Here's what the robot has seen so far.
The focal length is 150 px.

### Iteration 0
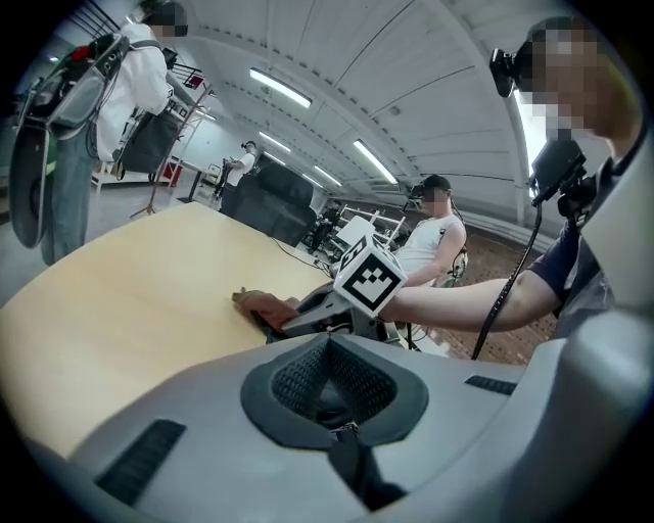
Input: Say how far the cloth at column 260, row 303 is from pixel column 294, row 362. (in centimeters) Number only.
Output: 19.4
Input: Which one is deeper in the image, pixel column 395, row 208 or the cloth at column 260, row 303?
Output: pixel column 395, row 208
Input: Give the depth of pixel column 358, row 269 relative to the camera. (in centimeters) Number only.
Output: 16.5
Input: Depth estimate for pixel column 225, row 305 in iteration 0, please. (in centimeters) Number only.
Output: 25.4

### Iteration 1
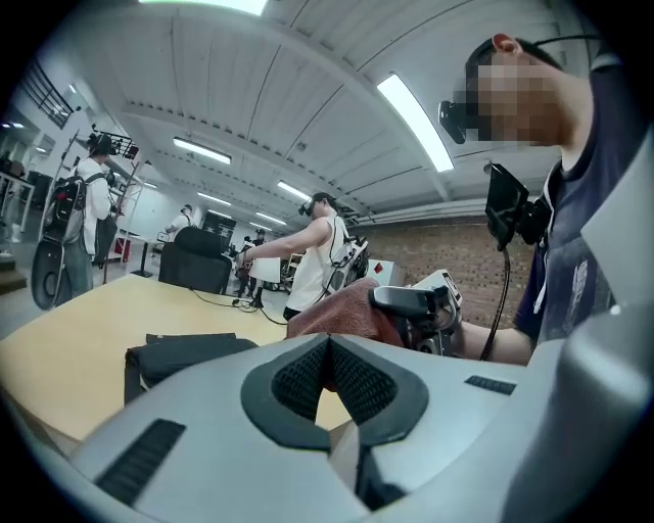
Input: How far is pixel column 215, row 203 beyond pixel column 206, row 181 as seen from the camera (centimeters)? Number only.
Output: 70.0
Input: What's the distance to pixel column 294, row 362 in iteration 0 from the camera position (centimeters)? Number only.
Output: 7.3
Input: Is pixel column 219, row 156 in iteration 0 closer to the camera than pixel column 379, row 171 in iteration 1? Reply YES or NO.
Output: NO.
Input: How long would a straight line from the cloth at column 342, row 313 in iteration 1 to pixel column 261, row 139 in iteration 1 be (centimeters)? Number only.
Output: 306.1
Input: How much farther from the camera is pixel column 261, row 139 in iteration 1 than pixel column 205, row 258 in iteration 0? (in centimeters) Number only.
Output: 176.0
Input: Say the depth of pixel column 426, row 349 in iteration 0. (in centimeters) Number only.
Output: 215.4
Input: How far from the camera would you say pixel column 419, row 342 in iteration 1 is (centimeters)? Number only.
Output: 17.6
